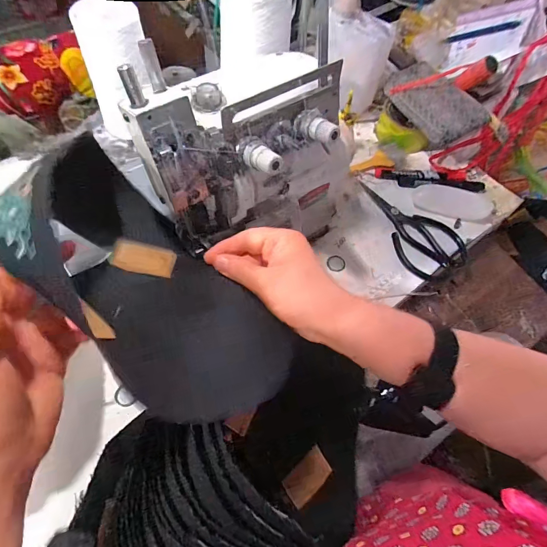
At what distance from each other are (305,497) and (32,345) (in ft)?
0.923

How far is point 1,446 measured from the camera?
0.205 meters

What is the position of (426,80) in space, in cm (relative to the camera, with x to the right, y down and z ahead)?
(23.7, -29.8, 55.5)

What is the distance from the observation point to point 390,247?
511 mm

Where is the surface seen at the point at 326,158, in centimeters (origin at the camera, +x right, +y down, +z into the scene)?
(5.9, -12.8, 39.8)

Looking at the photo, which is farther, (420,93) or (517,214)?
(517,214)

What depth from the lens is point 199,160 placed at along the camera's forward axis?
0.991 feet

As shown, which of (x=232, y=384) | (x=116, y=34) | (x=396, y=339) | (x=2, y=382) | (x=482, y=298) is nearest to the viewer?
(x=2, y=382)

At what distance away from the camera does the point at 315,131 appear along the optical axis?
32.1 cm

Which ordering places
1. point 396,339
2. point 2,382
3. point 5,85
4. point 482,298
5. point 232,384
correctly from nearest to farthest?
point 2,382 → point 396,339 → point 232,384 → point 482,298 → point 5,85

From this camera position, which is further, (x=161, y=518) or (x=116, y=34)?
(x=116, y=34)

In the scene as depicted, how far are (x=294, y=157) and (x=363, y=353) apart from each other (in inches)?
8.05

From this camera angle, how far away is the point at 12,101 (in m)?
1.060

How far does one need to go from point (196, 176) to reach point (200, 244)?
7.1 cm

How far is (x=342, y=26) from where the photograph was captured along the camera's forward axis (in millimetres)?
525

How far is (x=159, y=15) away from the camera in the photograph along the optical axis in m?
1.037

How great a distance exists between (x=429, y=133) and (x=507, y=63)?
17.6 centimetres

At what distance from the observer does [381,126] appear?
1.952ft

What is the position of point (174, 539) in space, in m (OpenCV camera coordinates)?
(-0.066, 0.177, 0.240)

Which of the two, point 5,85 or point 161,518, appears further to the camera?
point 5,85

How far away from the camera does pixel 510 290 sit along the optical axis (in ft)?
1.776

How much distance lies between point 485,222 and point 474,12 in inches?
15.01

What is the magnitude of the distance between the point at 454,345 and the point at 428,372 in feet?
0.105
